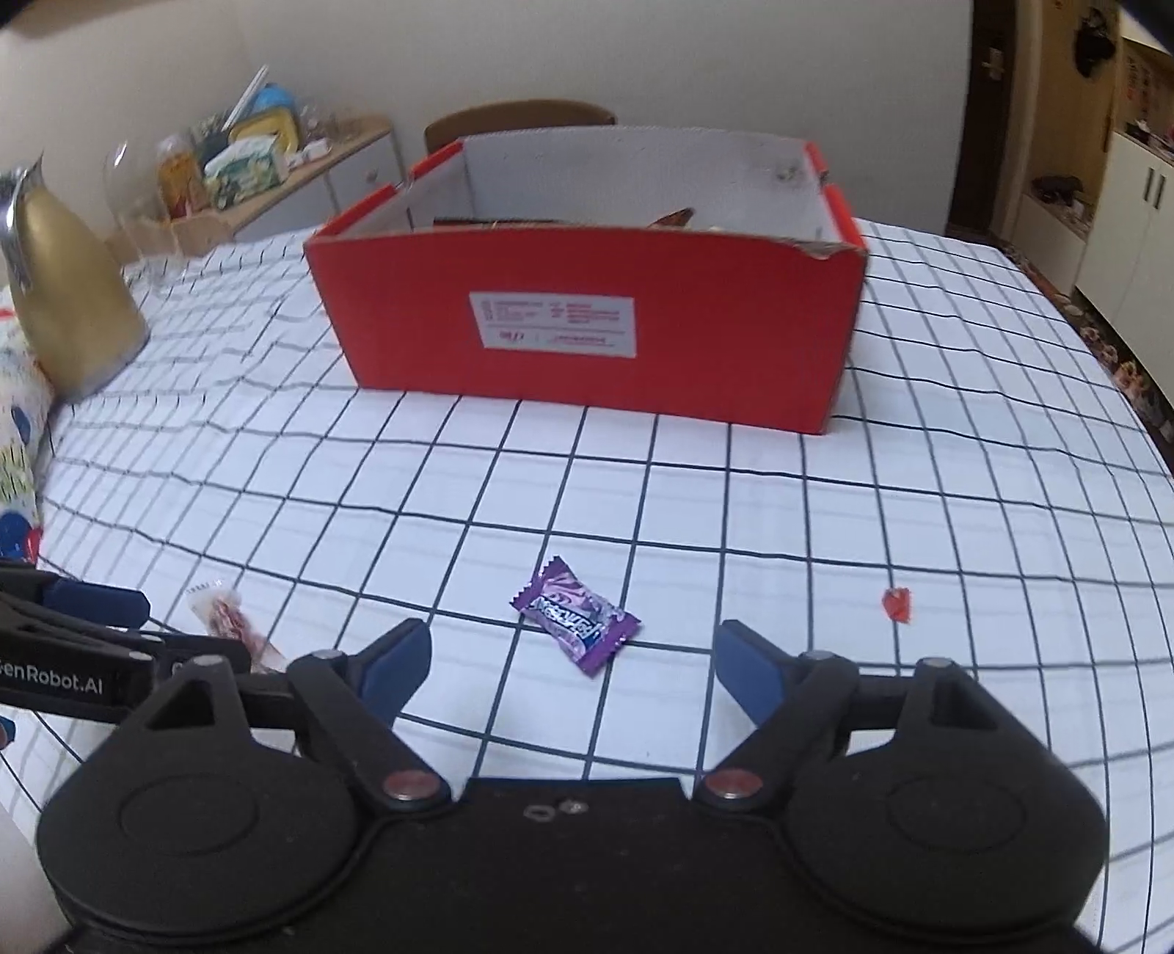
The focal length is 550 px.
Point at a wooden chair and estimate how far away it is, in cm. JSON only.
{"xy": [514, 122], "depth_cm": 91.9}
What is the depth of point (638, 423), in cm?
27.5
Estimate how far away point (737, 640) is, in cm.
11.7
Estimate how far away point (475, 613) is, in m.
0.214
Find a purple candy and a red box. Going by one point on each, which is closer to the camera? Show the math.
Purple candy: pixel (574, 613), depth ≈ 20.0 cm
Red box: pixel (588, 323), depth ≈ 24.2 cm
Comparison: 20.0 < 24.2
Answer: purple candy
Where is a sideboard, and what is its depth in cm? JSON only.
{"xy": [293, 213], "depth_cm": 72.9}
